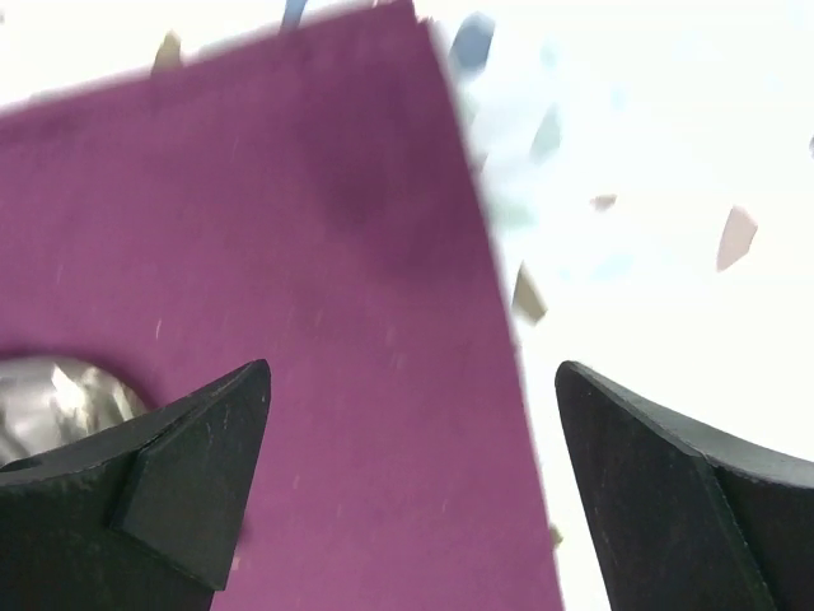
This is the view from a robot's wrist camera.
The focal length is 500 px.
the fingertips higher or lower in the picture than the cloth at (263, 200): lower
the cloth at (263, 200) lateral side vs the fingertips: left
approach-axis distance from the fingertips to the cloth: 65mm
